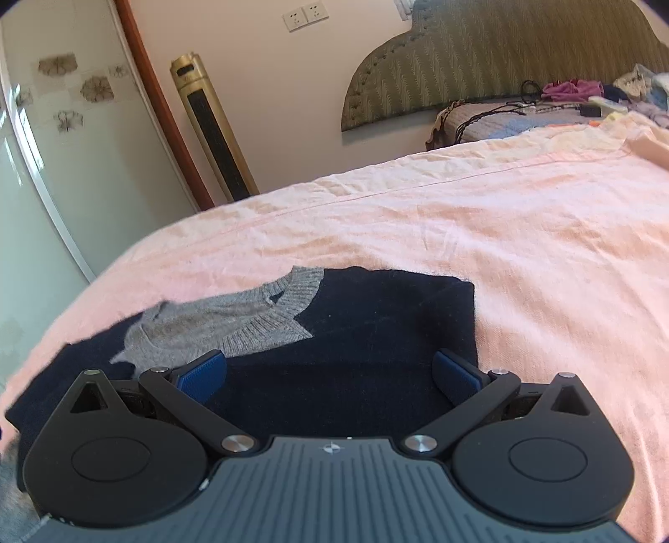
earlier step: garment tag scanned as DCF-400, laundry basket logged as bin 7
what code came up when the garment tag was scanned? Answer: DCF-400
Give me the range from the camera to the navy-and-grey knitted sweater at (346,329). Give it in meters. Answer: 0.178m.
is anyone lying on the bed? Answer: no, nobody is on the bed.
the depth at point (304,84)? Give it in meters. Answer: 1.051m.
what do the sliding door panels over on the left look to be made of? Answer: they look like frosted glass.
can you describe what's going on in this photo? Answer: a dark gripper is at the bottom of the view, facing a navy and grey knitted top laid on a bed with peachy pink bedding. behind it there's a curved headboard with clothes and cables piled near it. a tall gold and black unit stands by the wall, next to pale sliding doors on the left.
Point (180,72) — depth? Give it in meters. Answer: 0.864m.
